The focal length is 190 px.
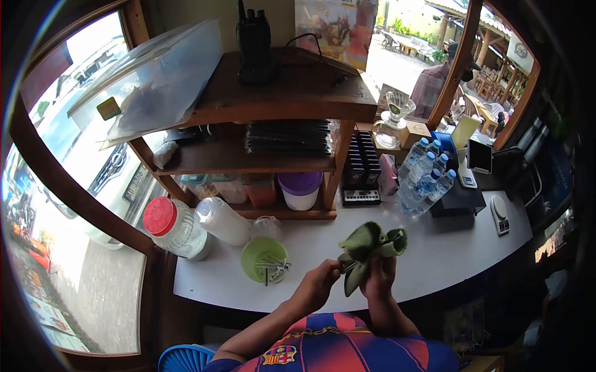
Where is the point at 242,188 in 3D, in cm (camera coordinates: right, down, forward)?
(-18.6, 2.8, 65.0)

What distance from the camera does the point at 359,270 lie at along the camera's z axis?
285 millimetres

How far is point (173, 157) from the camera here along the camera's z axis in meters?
0.476

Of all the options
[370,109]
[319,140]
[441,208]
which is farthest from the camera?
[441,208]

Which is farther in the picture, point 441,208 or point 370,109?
point 441,208

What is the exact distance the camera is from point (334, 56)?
36.4 centimetres

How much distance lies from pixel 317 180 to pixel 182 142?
1.380 feet

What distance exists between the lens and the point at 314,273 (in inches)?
12.68

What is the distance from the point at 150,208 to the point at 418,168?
0.847 metres

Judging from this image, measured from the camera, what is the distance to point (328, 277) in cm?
31.6

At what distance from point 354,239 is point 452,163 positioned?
0.691m

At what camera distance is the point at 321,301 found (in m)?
0.308

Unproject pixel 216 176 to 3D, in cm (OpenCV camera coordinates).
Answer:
(-24.1, -1.4, 54.7)

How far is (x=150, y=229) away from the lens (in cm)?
37.1

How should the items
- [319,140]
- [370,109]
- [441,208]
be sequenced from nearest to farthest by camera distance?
[370,109] < [319,140] < [441,208]

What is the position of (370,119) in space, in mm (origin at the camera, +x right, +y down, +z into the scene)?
(125, -104, 296)

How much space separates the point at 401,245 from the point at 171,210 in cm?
50.8

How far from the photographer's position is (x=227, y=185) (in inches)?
24.99

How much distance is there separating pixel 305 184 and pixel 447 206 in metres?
0.573

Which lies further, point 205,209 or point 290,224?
point 290,224

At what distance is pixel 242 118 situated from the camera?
28.1 cm

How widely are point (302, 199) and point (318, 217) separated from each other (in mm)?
88
